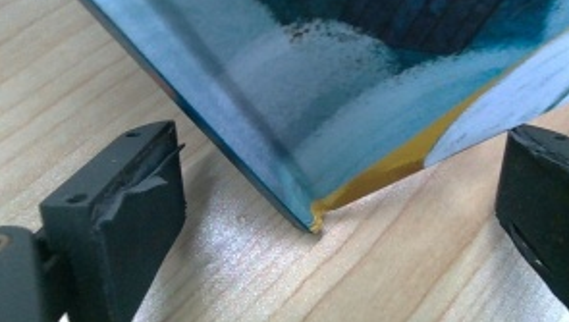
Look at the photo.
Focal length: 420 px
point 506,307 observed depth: 98 mm.
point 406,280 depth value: 100 mm.
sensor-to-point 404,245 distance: 103 mm.
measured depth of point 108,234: 66 mm.
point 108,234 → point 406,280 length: 68 mm.
